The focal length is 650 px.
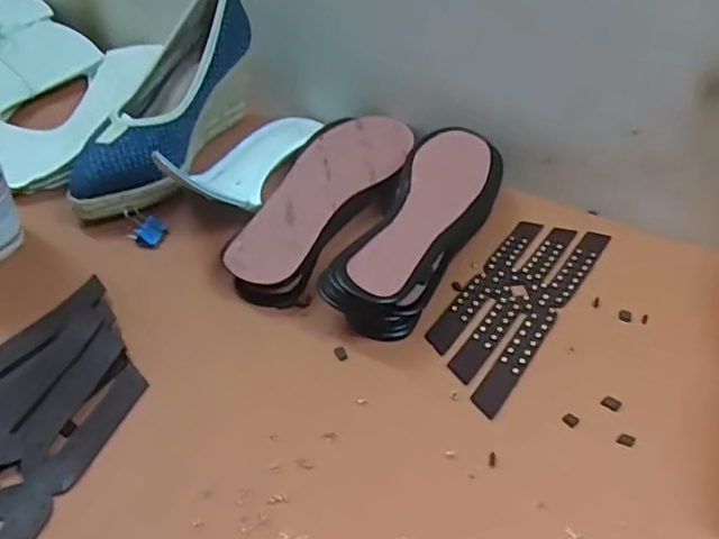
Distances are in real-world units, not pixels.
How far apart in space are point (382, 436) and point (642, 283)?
24.8cm

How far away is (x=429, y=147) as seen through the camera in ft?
1.744

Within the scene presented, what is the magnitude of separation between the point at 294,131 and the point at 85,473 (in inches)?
13.56

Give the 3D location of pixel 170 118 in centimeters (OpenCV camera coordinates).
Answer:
(-15.1, -12.0, 51.9)

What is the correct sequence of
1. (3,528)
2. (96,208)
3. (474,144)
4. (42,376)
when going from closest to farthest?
(3,528), (42,376), (96,208), (474,144)

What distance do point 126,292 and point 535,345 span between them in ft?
0.931

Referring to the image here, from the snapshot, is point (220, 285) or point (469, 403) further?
point (220, 285)

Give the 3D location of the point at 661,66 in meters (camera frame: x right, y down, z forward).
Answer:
(0.274, -0.184, 0.591)

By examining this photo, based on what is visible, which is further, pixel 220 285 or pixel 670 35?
pixel 670 35

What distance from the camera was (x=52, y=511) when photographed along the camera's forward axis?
1.114 ft

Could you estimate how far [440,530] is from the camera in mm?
350

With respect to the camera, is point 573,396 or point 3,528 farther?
point 573,396

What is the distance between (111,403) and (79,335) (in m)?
0.053

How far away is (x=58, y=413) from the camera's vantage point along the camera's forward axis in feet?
1.239

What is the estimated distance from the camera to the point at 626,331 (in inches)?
18.39

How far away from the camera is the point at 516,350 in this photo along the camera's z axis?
1.456 ft

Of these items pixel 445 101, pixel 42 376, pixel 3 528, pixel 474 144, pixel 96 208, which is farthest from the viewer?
pixel 445 101

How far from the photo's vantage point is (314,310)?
459 millimetres

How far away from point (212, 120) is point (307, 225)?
0.503ft

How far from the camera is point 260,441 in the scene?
379mm

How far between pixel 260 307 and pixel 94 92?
12.22 inches

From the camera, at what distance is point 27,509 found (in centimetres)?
33.8

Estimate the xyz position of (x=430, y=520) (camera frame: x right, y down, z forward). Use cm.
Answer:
(3.9, 13.6, 35.3)
